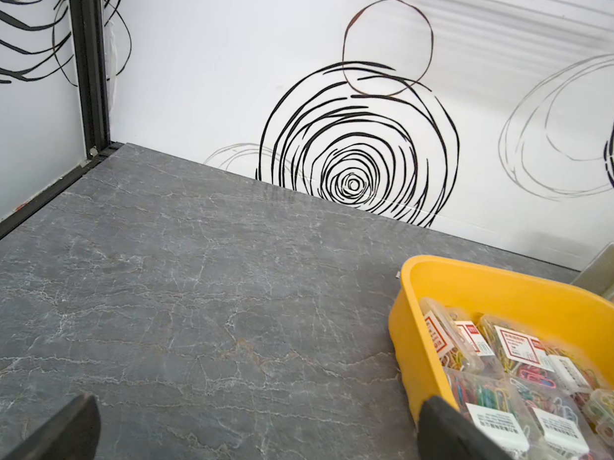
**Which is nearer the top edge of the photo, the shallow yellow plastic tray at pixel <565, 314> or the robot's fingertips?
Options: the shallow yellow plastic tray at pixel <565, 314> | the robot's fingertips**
the shallow yellow plastic tray at pixel <565, 314>

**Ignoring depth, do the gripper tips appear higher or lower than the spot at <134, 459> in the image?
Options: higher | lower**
higher

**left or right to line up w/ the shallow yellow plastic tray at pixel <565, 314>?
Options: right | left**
right

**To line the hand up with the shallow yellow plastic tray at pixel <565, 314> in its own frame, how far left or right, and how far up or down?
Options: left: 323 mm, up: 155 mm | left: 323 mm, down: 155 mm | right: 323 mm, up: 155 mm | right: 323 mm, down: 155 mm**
right: 323 mm, down: 155 mm

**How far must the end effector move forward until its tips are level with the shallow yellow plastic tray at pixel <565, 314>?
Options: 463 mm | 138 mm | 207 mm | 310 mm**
207 mm

